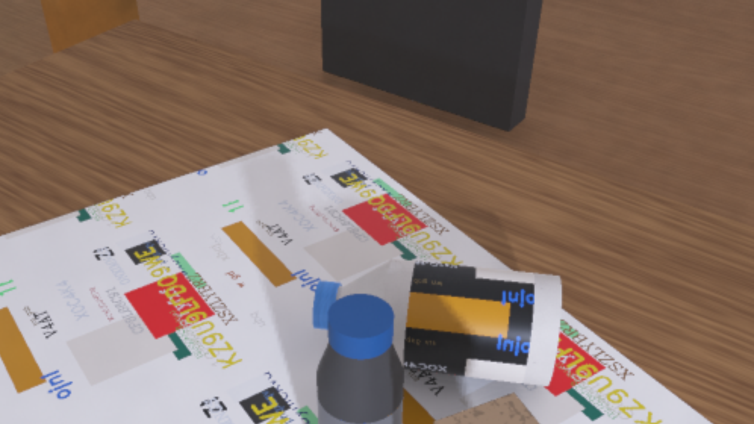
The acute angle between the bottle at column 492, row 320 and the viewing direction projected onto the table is 82 degrees.
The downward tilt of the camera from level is 35 degrees.
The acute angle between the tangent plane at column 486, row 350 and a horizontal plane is 76 degrees.
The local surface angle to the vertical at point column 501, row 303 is 64 degrees.
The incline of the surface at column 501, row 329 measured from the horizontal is 52 degrees.
